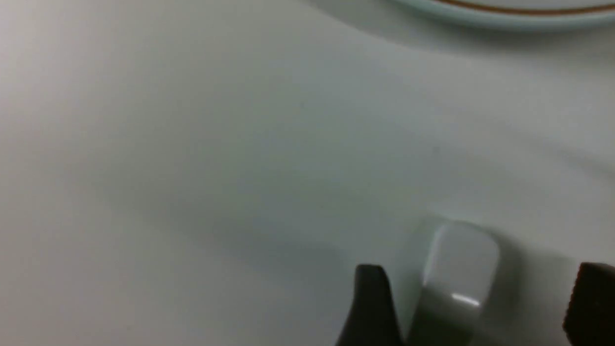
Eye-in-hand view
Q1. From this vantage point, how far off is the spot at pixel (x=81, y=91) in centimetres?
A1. 14.1 cm

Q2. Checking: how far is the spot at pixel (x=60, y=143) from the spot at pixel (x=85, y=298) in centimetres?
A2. 5.0 cm

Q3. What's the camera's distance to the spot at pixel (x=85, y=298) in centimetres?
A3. 14.5 cm

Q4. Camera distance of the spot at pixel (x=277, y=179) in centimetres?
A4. 13.6 cm

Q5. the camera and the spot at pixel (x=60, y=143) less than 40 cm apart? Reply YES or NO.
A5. YES

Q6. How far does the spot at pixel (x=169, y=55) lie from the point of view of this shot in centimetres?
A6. 13.7 cm

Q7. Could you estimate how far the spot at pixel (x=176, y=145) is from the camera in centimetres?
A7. 13.9 cm

